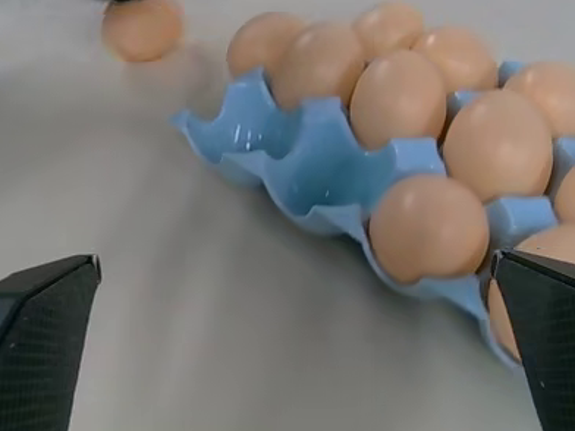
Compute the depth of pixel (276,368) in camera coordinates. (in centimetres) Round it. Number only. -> 20
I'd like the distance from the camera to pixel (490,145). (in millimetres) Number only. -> 214
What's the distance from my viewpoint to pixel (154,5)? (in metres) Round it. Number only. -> 0.31
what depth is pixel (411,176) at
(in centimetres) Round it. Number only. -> 20
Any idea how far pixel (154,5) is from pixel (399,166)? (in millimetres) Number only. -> 178
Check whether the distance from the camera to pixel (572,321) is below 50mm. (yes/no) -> No
